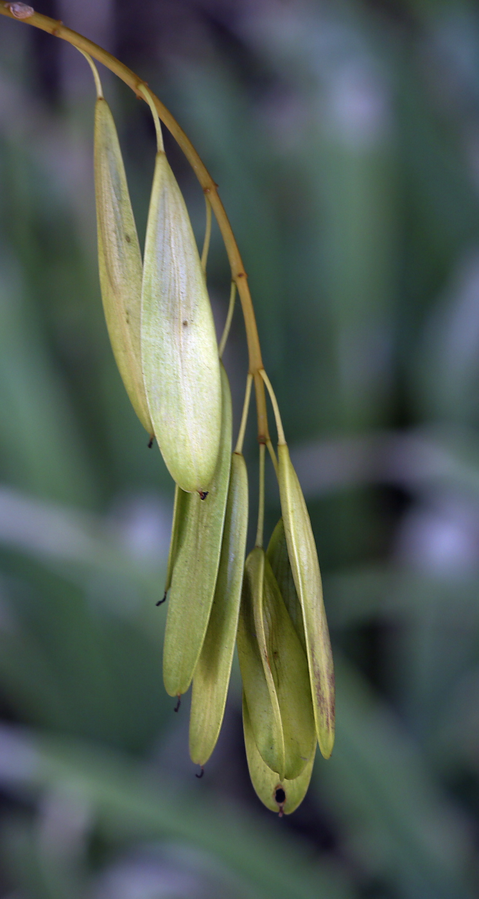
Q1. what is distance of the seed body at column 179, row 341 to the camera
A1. The range from the camera to the seed body at column 179, row 341 is 99 millimetres.

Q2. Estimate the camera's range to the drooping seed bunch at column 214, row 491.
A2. The range from the camera to the drooping seed bunch at column 214, row 491 is 105 millimetres.

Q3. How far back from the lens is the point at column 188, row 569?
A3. The point at column 188, row 569 sits 107 millimetres from the camera.

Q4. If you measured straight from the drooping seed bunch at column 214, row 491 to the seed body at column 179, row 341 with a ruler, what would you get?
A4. Between the drooping seed bunch at column 214, row 491 and the seed body at column 179, row 341, the distance is 17 millimetres.

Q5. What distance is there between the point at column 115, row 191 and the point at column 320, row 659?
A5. Taking depth into account, the point at column 115, row 191 and the point at column 320, row 659 are 53 millimetres apart.

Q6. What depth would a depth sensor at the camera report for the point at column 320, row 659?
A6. The depth of the point at column 320, row 659 is 102 millimetres.

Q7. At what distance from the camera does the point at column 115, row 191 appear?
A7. The estimated depth of the point at column 115, row 191 from the camera is 104 millimetres.

